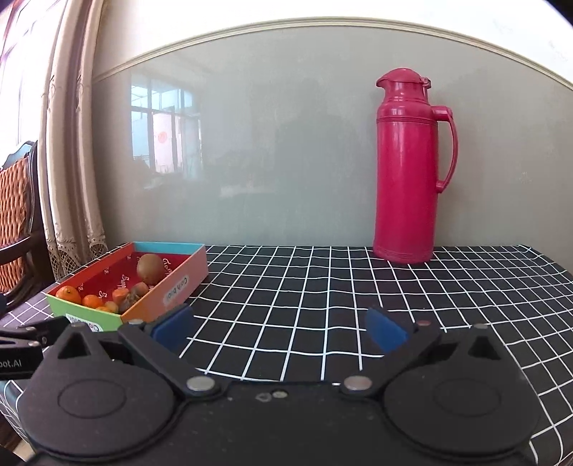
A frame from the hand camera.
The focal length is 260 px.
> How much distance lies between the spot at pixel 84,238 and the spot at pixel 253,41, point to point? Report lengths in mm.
It's about 735 millimetres.
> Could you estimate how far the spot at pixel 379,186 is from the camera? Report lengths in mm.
Maybe 500 millimetres.
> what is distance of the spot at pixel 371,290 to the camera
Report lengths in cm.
Its depth is about 39.7 centimetres.
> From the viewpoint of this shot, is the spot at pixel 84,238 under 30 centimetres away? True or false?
False.
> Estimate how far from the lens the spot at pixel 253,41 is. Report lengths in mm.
The spot at pixel 253,41 sits about 506 millimetres away.
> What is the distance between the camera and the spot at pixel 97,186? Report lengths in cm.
The spot at pixel 97,186 sits about 70.3 centimetres away.
